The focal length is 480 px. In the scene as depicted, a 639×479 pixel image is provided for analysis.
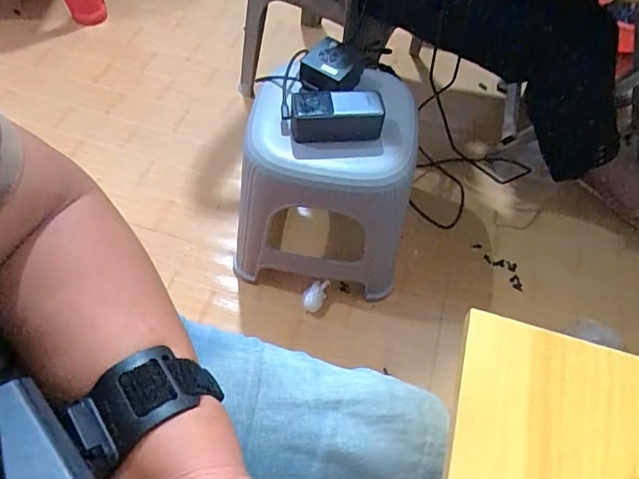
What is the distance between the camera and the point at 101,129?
1135 millimetres

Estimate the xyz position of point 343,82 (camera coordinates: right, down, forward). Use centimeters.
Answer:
(3.8, -25.4, 77.7)

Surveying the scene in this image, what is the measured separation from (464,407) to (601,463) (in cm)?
8.8

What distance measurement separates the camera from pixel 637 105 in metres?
0.868

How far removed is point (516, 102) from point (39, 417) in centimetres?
102.3

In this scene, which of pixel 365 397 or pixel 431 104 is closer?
pixel 365 397

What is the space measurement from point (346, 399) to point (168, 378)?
0.200 metres

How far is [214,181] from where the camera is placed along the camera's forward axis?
105.2 cm

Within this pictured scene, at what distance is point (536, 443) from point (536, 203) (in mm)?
799

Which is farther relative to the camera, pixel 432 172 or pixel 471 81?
pixel 471 81

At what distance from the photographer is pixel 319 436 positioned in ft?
1.200

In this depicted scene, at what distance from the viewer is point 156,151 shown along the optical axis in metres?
1.075

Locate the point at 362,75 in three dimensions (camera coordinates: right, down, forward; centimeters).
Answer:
(7.0, -26.5, 78.0)

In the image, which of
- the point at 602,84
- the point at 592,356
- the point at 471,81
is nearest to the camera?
the point at 592,356

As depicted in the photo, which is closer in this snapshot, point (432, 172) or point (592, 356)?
point (592, 356)

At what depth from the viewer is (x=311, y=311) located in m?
0.875

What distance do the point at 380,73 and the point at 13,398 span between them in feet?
2.337

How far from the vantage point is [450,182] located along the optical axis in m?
1.044

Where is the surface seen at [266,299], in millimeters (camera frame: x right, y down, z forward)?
(-98, 111, 895)

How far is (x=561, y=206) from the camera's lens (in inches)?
39.16

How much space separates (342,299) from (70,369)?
2.244 feet

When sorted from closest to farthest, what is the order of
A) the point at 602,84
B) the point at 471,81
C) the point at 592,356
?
the point at 592,356
the point at 602,84
the point at 471,81

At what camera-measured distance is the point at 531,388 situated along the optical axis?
12.65 inches
